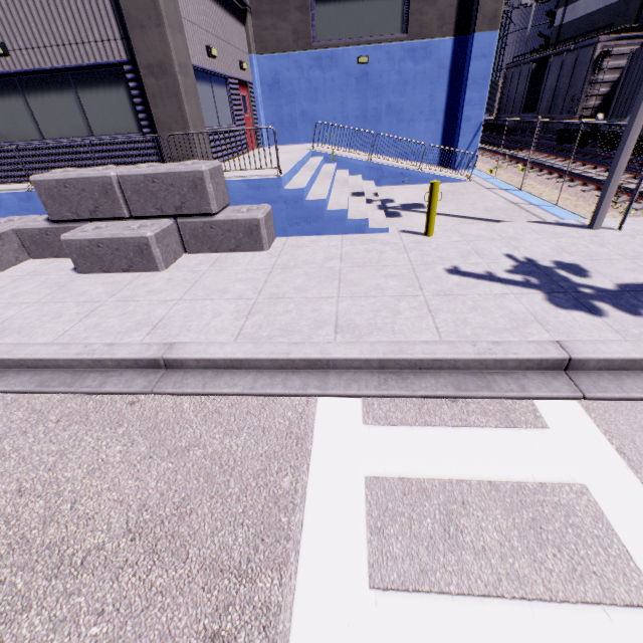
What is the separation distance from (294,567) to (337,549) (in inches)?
13.2

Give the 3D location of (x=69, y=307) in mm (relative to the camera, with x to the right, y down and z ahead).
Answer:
(-4370, -235, 5582)

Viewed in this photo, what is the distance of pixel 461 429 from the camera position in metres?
3.31

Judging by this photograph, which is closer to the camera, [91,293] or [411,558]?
[411,558]

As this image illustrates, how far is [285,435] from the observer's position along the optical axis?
11.1ft

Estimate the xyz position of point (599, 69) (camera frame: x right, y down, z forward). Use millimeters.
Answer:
(13690, -12403, 15844)

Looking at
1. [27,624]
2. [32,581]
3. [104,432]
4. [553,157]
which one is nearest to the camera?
[27,624]

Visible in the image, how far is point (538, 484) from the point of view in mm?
2783

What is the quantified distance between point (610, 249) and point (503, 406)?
5082 mm

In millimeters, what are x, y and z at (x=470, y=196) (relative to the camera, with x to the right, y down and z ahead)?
(5090, -4268, 10969)

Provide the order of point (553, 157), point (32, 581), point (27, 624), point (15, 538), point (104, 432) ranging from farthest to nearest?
point (553, 157)
point (104, 432)
point (15, 538)
point (32, 581)
point (27, 624)

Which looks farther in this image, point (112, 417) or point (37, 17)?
point (37, 17)

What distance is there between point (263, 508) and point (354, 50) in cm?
1732

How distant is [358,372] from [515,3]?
50.0 m

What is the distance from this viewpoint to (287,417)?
141 inches

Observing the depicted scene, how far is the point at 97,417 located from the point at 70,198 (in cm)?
579

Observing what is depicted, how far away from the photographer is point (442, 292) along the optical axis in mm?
5211

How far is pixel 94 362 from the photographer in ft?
14.2

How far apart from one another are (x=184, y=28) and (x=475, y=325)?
10407 mm

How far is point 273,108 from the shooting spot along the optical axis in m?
15.1

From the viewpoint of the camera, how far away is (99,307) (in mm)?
5512

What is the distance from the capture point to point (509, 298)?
492 cm

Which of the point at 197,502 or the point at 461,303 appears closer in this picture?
the point at 197,502
